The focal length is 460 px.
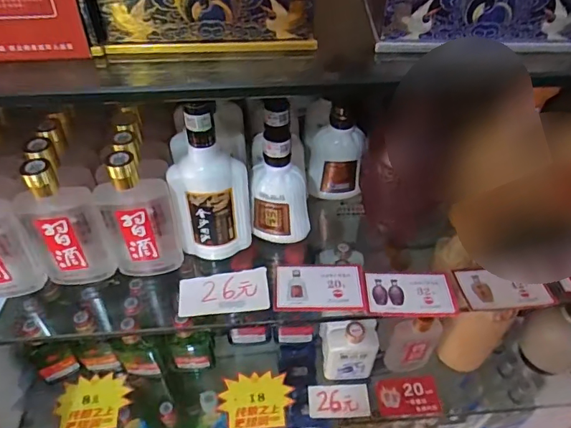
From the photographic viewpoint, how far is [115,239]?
440 mm

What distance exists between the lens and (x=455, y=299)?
0.456 m

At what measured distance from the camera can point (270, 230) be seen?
491mm

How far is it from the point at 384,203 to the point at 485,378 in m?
0.580

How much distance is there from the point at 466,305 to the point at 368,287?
9.5 centimetres

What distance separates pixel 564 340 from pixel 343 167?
418 mm

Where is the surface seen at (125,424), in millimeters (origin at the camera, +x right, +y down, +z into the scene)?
(-275, 361, 794)

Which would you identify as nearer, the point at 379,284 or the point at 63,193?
the point at 63,193

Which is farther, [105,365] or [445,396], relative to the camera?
[445,396]

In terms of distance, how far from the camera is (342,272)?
0.477 m

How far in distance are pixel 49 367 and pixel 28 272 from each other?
0.286 m

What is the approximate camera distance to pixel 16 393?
65.2cm

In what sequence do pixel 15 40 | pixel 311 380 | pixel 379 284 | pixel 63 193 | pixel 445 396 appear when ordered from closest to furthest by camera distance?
pixel 15 40
pixel 63 193
pixel 379 284
pixel 311 380
pixel 445 396

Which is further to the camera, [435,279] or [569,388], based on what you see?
[569,388]

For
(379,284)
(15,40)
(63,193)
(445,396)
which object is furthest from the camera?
(445,396)

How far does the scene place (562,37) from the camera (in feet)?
0.895

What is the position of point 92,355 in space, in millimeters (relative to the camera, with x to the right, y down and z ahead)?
(-282, 207, 679)

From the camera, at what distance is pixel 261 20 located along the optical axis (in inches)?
10.51

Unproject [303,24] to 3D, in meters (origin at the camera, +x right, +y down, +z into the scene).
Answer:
(0.010, -0.110, 0.269)

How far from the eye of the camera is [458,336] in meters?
0.661

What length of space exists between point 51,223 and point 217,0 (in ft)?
0.836

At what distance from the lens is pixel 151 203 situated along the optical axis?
1.394ft

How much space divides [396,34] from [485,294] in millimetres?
299
